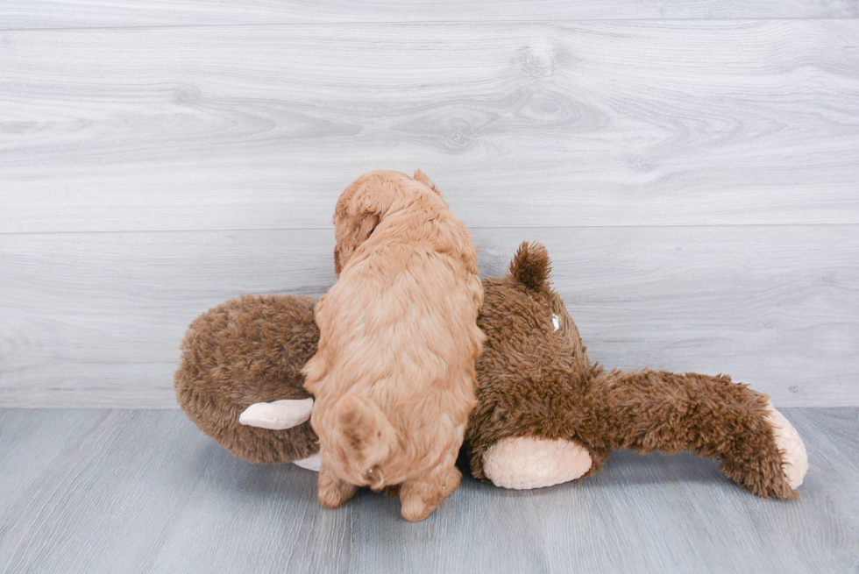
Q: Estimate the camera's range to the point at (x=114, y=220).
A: Approx. 81.8 centimeters
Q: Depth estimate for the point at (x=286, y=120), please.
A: Approx. 78.2 centimeters
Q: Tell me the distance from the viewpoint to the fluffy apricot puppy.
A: Approx. 59.5 centimeters
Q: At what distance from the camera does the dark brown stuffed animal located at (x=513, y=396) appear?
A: Approx. 68.3 centimeters
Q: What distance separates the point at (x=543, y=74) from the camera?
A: Approx. 76.8 centimeters
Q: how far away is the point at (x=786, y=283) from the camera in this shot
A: Approx. 82.2 centimeters
